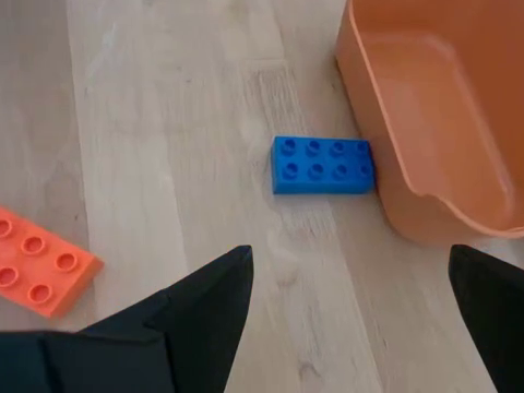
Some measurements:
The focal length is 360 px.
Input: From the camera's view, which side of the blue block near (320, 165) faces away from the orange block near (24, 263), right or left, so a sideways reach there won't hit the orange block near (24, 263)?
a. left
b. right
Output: b.
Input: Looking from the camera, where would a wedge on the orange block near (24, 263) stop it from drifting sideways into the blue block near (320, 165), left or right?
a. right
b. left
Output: a.
